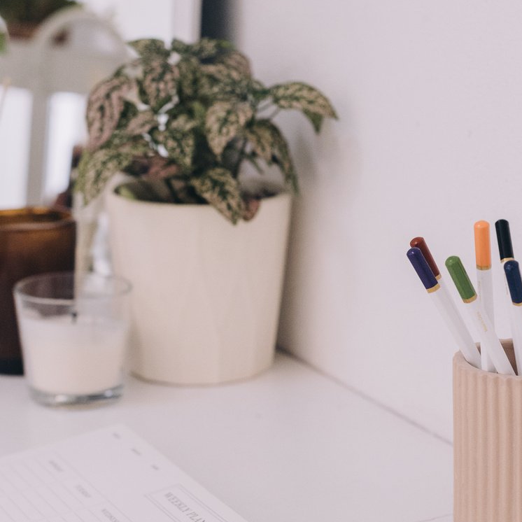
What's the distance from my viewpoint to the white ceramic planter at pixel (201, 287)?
107.9 cm
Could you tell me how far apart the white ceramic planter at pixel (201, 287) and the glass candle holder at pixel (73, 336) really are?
9.4 cm
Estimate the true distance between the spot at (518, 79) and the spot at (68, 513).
33.7 cm
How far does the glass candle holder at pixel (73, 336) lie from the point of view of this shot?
103.3 cm
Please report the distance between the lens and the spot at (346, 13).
106.9 cm
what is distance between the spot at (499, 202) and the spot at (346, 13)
21.3 cm
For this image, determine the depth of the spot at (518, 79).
89.8 cm
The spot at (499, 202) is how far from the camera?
92.3 cm
